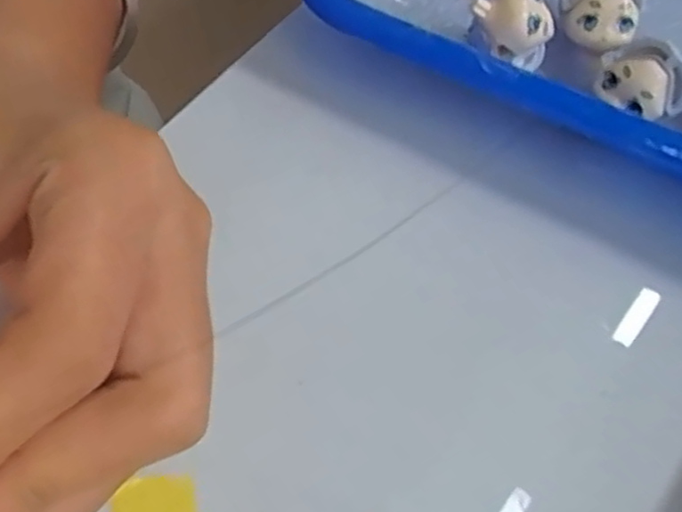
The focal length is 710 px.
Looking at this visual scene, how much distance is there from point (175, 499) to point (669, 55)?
175 millimetres

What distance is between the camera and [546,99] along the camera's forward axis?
196mm

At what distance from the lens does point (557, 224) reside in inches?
8.36

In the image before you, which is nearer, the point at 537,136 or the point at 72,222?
the point at 72,222

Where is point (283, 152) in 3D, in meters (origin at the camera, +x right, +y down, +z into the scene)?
(-0.019, -0.034, 0.231)

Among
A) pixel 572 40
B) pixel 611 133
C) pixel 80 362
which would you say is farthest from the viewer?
pixel 572 40

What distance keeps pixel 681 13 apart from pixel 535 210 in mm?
98

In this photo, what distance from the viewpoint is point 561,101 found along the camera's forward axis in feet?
0.641

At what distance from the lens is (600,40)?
21.0 centimetres

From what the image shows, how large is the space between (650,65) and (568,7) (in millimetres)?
35

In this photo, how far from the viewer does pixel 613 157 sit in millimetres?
199

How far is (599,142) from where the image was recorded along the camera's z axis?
0.651 ft

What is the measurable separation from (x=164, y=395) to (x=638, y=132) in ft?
0.461

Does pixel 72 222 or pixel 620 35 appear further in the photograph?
pixel 620 35

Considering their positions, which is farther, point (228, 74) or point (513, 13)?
point (228, 74)

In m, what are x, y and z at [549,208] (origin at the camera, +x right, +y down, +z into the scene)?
(0.062, -0.014, 0.214)

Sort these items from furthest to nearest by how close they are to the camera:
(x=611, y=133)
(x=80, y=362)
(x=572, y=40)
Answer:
(x=572, y=40) > (x=611, y=133) > (x=80, y=362)

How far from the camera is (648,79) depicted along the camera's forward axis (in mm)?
196

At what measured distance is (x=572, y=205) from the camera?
210 mm

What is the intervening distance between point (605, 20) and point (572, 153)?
43mm

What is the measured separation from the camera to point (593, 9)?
21.0 cm

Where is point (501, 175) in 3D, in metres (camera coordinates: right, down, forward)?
(0.048, -0.024, 0.214)
